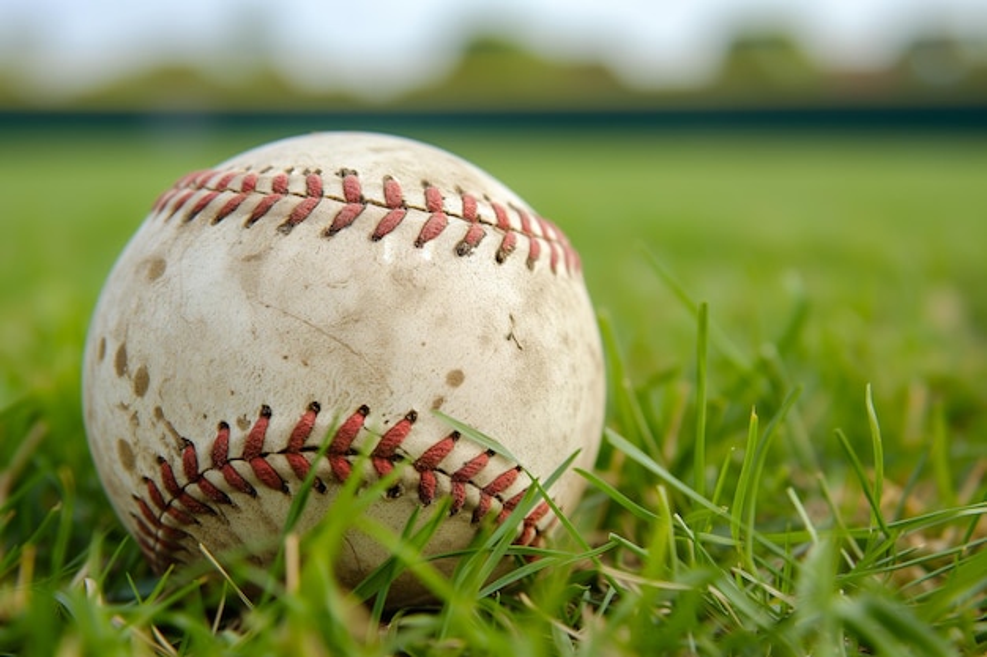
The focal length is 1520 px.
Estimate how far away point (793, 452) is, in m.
0.276
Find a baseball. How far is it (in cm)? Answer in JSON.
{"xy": [339, 355], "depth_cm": 21.0}
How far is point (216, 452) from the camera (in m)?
0.210
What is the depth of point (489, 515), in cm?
21.5
